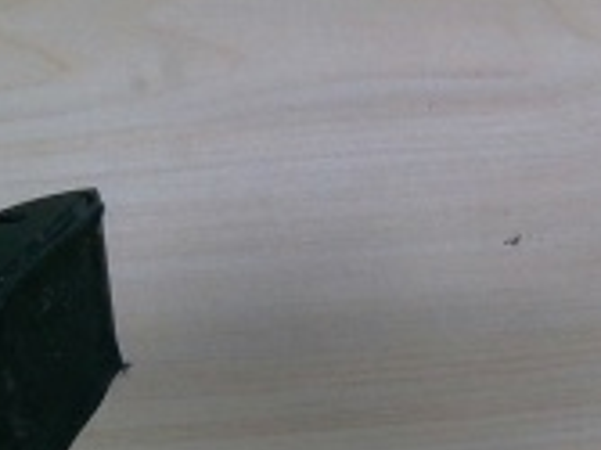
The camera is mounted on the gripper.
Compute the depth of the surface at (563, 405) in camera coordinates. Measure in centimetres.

17.0 centimetres

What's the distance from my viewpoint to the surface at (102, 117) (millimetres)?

190 millimetres

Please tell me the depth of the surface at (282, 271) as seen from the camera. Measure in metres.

0.179 metres

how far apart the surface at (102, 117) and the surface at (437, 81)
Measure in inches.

3.2 inches

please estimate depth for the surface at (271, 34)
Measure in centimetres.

19.9 centimetres

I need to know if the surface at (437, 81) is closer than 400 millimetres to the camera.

yep

